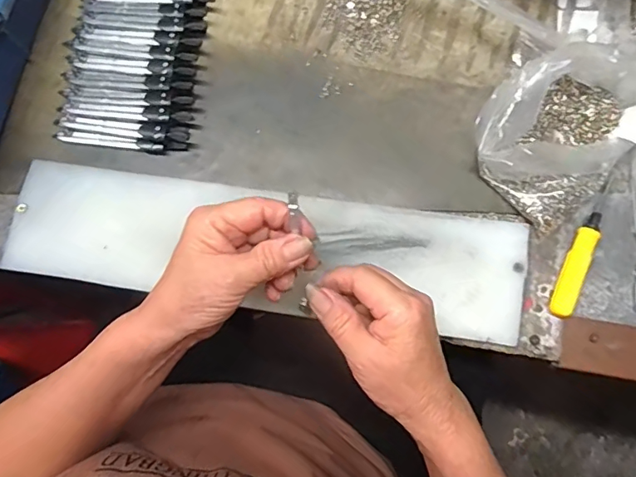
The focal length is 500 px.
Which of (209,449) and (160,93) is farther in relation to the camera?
(160,93)

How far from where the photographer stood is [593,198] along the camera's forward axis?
39.3 centimetres

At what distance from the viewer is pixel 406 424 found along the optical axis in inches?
11.88

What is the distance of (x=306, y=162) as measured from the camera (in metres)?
0.415

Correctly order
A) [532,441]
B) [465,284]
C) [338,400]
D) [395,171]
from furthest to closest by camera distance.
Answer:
1. [532,441]
2. [338,400]
3. [395,171]
4. [465,284]

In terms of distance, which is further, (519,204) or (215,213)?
(519,204)

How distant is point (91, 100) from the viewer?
41.2 cm

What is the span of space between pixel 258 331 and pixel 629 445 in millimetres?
732

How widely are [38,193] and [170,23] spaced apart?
17.8 cm

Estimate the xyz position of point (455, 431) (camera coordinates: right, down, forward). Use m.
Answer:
(0.081, 0.114, 0.297)

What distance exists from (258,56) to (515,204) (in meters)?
0.246

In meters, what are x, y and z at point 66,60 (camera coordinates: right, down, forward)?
(-0.217, -0.154, 0.427)

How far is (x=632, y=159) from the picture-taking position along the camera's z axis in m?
0.410

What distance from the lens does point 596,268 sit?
1.272ft

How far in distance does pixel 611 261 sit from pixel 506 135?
0.127 metres

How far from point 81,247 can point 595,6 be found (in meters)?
0.468

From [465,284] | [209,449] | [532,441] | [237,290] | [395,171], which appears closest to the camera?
[237,290]

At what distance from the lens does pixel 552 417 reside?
3.128 ft

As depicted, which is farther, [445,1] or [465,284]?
[445,1]

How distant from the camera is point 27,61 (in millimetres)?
434

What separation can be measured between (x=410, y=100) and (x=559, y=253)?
0.559ft

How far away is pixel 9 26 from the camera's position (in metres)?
0.382

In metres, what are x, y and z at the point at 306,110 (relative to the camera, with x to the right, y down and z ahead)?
(-0.010, -0.108, 0.422)
